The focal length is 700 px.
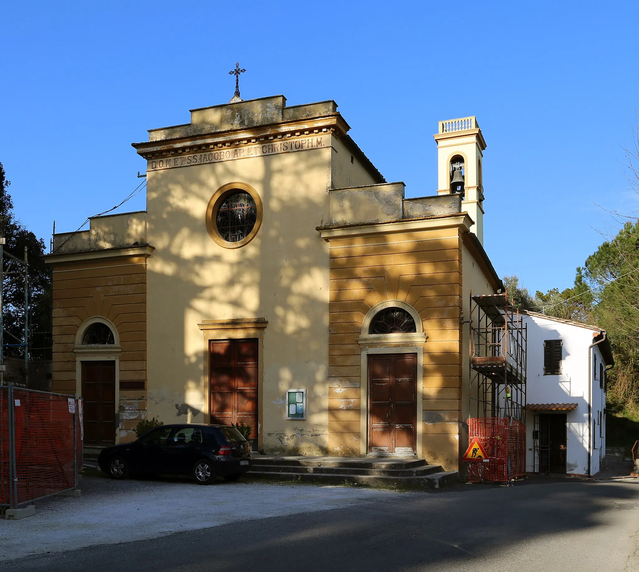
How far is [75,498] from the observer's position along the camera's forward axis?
12.6m

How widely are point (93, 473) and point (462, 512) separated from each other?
9723 millimetres

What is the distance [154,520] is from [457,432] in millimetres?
8874

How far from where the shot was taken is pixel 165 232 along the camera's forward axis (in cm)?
2123

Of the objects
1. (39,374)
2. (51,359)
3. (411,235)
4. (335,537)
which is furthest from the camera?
(51,359)

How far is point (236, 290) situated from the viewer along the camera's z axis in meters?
20.1

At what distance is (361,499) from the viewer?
12.7 metres

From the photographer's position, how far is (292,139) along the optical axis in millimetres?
19703

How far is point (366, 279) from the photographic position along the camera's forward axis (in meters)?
18.5

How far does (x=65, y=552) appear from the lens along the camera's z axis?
7910 mm

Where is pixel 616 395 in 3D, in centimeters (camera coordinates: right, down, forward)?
(1781, 655, 4194)

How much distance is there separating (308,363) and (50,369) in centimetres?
1189

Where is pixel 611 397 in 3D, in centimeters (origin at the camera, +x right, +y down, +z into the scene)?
(1759, 672, 4212)

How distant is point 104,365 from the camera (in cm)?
2150

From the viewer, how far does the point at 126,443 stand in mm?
17891

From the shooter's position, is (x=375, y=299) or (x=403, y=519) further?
(x=375, y=299)

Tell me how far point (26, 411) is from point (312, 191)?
10.4 metres

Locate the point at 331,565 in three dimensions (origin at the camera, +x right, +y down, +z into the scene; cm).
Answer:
(13, 287, 718)

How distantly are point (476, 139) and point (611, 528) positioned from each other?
19.8 m

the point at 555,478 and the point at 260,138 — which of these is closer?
the point at 260,138

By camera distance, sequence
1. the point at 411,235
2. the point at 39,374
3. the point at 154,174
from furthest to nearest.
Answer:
the point at 39,374 → the point at 154,174 → the point at 411,235

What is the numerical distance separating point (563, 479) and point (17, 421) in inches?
744

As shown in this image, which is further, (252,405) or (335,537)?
(252,405)
